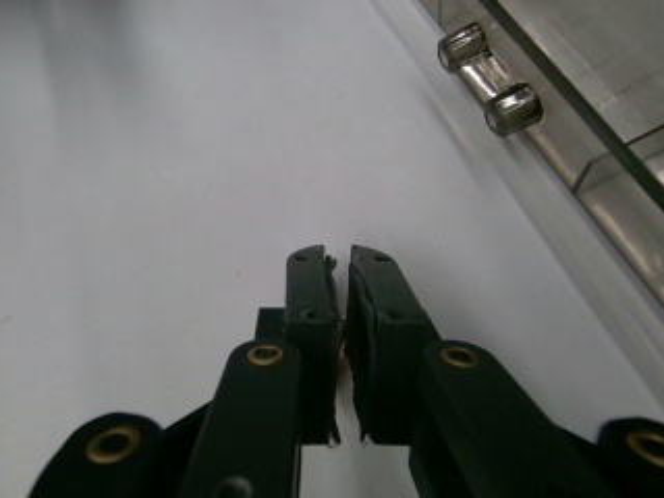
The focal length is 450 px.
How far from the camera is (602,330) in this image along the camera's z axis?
116 mm

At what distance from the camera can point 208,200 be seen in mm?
152

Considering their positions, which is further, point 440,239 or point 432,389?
point 440,239

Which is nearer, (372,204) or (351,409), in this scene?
(351,409)

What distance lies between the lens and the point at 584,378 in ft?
0.371

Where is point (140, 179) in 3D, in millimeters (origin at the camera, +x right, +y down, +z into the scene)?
(-71, -26, 161)

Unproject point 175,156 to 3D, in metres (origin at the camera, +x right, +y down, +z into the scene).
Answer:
(-0.058, -0.034, 0.161)

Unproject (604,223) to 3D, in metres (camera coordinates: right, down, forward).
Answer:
(0.068, -0.007, 0.119)

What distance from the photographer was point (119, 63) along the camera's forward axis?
185mm

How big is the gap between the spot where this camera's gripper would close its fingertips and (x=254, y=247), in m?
0.038

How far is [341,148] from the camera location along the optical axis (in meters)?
0.149

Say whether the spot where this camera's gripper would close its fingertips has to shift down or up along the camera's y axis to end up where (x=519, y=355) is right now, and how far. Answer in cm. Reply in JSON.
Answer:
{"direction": "down", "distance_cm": 2.0}

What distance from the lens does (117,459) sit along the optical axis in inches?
1.97

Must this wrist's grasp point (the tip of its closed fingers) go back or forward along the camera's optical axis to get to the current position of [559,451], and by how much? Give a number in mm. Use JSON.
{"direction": "back", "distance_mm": 61}

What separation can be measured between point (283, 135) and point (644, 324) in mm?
115

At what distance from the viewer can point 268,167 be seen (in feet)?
0.498

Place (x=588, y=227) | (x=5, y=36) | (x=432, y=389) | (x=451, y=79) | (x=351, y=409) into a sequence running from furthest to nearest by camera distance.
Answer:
(x=5, y=36) → (x=451, y=79) → (x=588, y=227) → (x=351, y=409) → (x=432, y=389)

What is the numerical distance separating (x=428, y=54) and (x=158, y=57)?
4.28 inches

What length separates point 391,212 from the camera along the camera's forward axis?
0.451ft

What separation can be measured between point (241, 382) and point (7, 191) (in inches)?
6.75

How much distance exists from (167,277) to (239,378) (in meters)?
0.095

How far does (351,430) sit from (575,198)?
8.6cm

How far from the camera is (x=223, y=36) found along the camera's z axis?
0.178m

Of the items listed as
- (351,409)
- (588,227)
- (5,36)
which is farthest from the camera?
(5,36)

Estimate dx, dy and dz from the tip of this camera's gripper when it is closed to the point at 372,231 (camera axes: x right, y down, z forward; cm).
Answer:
(1.4, -1.2, 2.4)

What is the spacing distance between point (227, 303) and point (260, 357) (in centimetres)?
7.1
